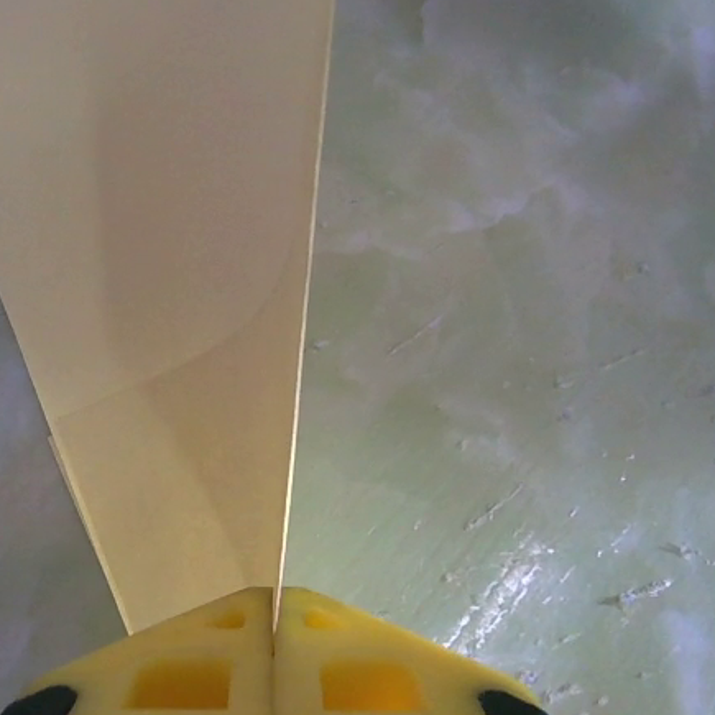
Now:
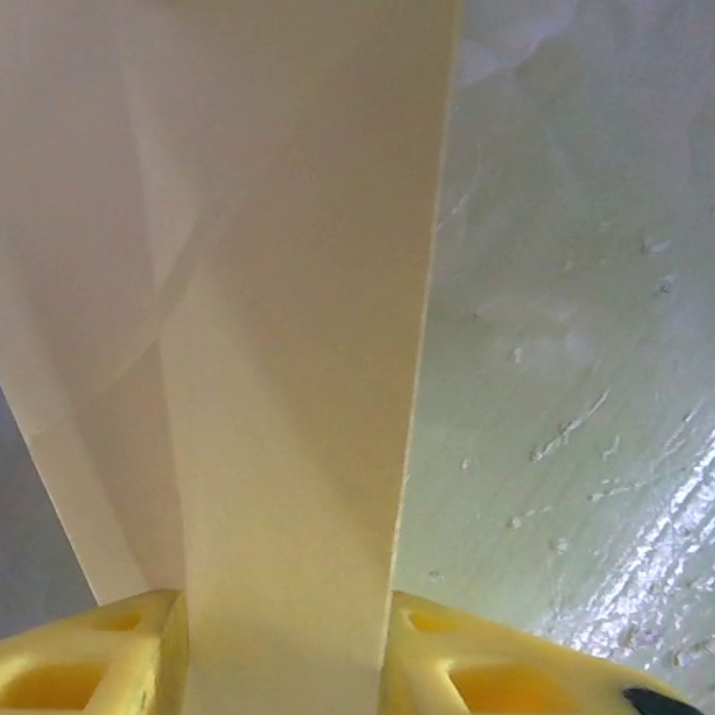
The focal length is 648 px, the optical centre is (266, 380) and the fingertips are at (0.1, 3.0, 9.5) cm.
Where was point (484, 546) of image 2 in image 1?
[423, 593]
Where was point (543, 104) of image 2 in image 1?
[500, 261]
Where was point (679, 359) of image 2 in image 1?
[570, 469]
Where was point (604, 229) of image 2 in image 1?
[531, 363]
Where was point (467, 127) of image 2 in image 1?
[447, 264]
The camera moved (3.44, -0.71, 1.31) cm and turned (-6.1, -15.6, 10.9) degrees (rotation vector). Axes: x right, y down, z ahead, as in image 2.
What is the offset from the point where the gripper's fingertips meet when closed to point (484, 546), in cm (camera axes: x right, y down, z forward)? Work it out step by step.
In image 1: (423, 593)
Lens distortion: small
Corrected for the turn = (423, 593) rotated by (6.1, 15.6, -10.9) degrees = (656, 486)
Disparity in x = 656 - 484 = 172 px
Pixels from centre = 656 - 266 = 390 px
Depth = (focal length × move right - pixels from centre × move ahead) / disparity = (648 × 3.44 - 390 × 1.31) / 172 = (2229.12 - 510.9) / 172 = 1718.22 / 172 = 10.0 cm
Right of the camera = (x - centre x) × depth / focal length = (484 - 266) × 10.0 / 648 = 3.4 cm
Down from the camera = (y - centre y) × depth / focal length = (546 - 380) × 10.0 / 648 = 2.6 cm
From the fingertips = (right, down, depth) - fingertips = (3.4, 2.6, 10.0) - (0.1, 3.0, 9.5) = (3.3, -0.4, 0.5) cm
Would closing now pinch that exact spot? maybe
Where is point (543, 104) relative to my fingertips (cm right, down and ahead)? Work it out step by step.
In image 1: (500, 261)
Lens distortion: small
Corrected for the turn = (500, 261) rotated by (6.1, 15.6, -10.9) degrees = (697, 95)
Disparity in x = 697 - 543 = 154 px
Pixels from centre = 697 - 266 = 431 px
Depth = (focal length × move right - pixels from centre × move ahead) / disparity = (648 × 3.44 - 431 × 1.31) / 154 = (2229.12 - 564.61) / 154 = 1664.51 / 154 = 10.8 cm
Right of the camera = (x - centre x) × depth / focal length = (543 - 266) × 10.8 / 648 = 4.6 cm
Down from the camera = (y - centre y) × depth / focal length = (104 - 380) × 10.8 / 648 = -4.6 cm
From the fingertips = (right, down, depth) - fingertips = (4.6, -4.6, 10.8) - (0.1, 3.0, 9.5) = (4.5, -7.6, 1.3) cm
Would closing now pinch that exact spot? no
